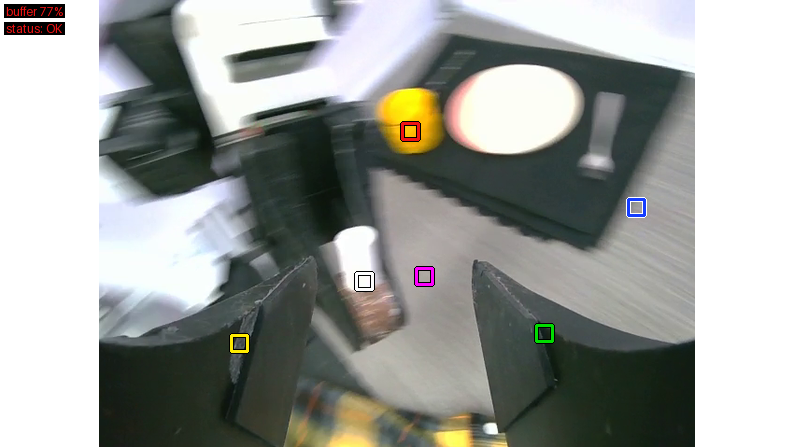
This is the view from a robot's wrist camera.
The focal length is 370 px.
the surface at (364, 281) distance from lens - 183mm
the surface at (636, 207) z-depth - 508mm
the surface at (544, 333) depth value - 75mm
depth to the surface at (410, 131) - 618mm
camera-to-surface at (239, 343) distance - 79mm
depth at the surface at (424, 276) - 561mm
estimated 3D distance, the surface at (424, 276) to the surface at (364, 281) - 386mm
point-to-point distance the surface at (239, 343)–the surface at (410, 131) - 572mm
